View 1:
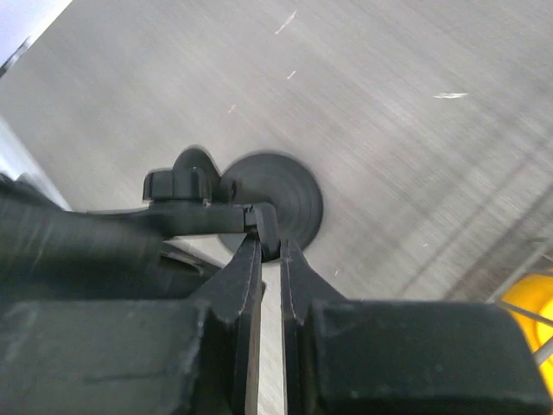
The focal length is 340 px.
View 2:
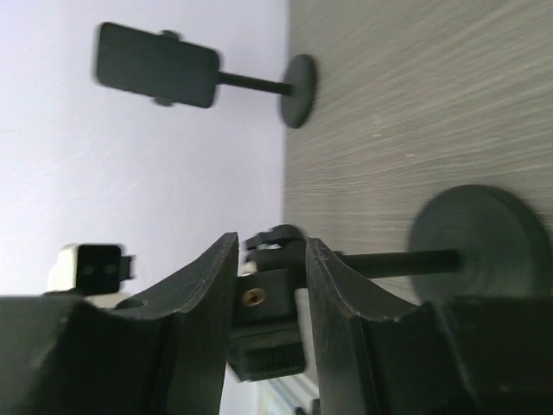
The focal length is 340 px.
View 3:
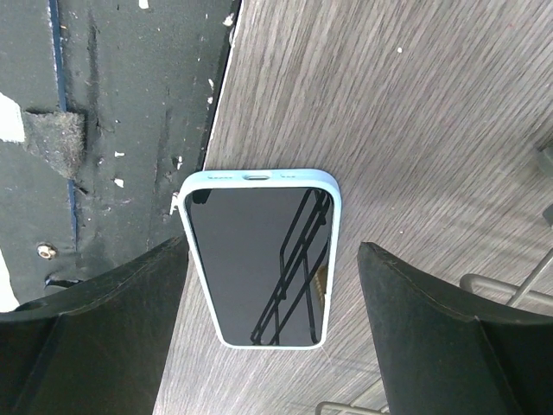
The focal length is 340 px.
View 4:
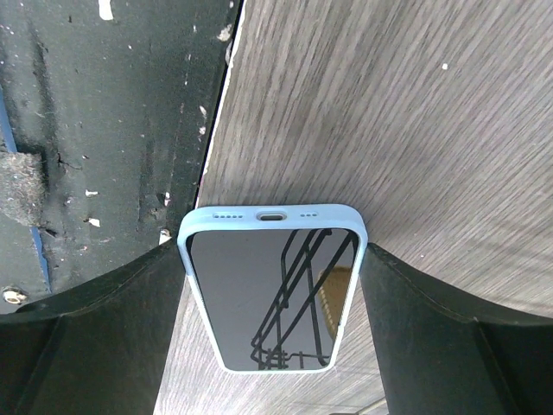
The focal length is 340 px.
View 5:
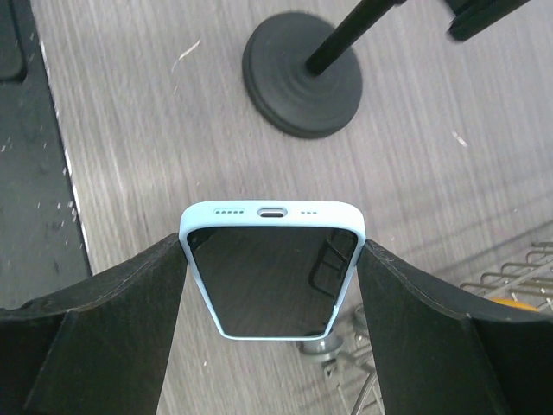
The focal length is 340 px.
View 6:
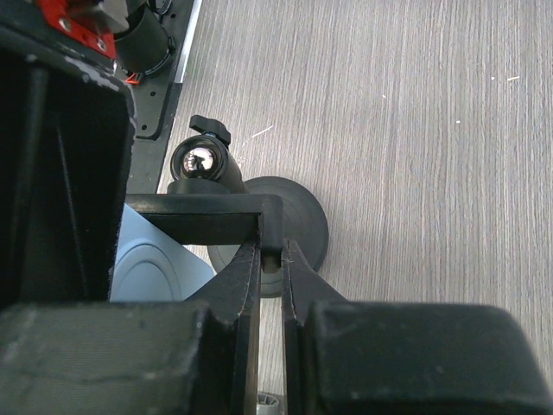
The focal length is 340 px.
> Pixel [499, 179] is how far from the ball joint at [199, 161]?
Going straight from the ball joint at [199, 161] to pixel [499, 179] covers 27.6 centimetres.
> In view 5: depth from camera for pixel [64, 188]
The distance between the lens and pixel [64, 188] is 22.3 centimetres.
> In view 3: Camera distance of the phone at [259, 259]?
The phone at [259, 259] appears at a camera distance of 18.3 centimetres.
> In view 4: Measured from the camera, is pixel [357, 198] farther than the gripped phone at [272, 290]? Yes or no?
No.
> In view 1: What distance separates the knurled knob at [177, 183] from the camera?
From where the picture was taken, the knurled knob at [177, 183] is about 13.9 centimetres away.
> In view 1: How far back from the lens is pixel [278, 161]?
Pixel [278, 161] appears at a camera distance of 34.2 centimetres.
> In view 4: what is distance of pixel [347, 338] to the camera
The range from the camera to pixel [347, 338] is 22.6 centimetres.
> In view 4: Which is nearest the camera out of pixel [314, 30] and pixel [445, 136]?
Of pixel [314, 30] and pixel [445, 136], nearest the camera position is pixel [314, 30].
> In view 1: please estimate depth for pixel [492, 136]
The distance between the camera and pixel [492, 136] comes out to 31.6 centimetres.
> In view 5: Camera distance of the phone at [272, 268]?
Relative to the camera, the phone at [272, 268] sits at a depth of 14.7 centimetres.
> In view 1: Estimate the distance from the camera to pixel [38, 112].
The camera is separated from pixel [38, 112] by 41.6 centimetres.
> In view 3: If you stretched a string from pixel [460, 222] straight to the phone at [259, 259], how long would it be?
The vector from pixel [460, 222] to the phone at [259, 259] has a length of 10.6 centimetres.
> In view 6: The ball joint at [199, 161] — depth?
The distance from the camera to the ball joint at [199, 161] is 14.7 centimetres.
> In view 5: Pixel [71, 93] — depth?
Looking through the camera, pixel [71, 93] is about 23.1 centimetres away.
